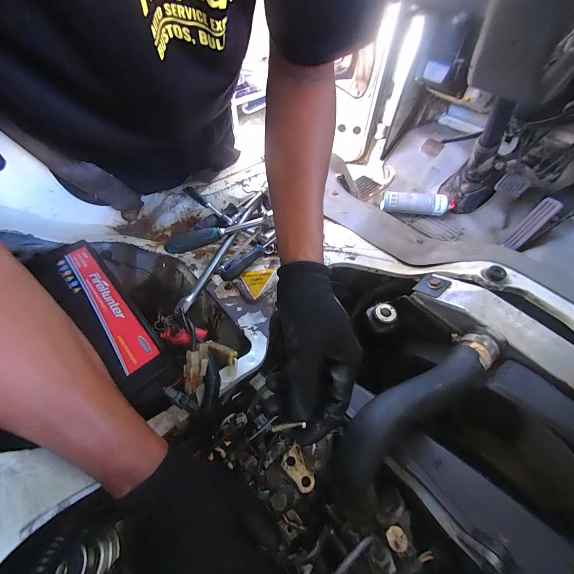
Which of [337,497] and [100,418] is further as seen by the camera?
[337,497]

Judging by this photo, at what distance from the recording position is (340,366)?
0.256 metres

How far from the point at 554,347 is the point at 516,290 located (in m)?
0.094

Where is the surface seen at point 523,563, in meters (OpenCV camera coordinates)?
(0.200, 0.234, 0.233)

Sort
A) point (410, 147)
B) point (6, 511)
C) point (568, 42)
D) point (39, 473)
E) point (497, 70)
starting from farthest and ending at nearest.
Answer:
point (410, 147), point (497, 70), point (568, 42), point (39, 473), point (6, 511)

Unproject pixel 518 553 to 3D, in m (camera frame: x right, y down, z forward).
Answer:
(0.199, 0.229, 0.237)

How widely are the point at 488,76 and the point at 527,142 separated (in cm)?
47.9

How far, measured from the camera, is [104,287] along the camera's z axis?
0.415 meters

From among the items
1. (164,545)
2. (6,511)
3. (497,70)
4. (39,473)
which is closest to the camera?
(6,511)

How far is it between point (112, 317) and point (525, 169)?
3.868ft

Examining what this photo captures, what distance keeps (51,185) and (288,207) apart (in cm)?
41.6

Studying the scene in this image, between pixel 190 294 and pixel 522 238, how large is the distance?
3.188ft

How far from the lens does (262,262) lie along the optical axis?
1.754ft

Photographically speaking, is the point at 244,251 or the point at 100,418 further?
the point at 244,251

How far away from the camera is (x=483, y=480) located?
28.2cm

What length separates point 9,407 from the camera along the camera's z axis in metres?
0.198

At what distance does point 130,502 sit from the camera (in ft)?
0.948

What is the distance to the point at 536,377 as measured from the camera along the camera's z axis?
351 mm

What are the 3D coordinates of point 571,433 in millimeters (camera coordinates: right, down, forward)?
(328, 169, 319)

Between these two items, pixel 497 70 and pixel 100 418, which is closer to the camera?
pixel 100 418

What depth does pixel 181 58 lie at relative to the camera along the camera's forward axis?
0.236 meters

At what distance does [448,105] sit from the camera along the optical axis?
3.493 ft

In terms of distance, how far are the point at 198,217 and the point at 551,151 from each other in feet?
3.752
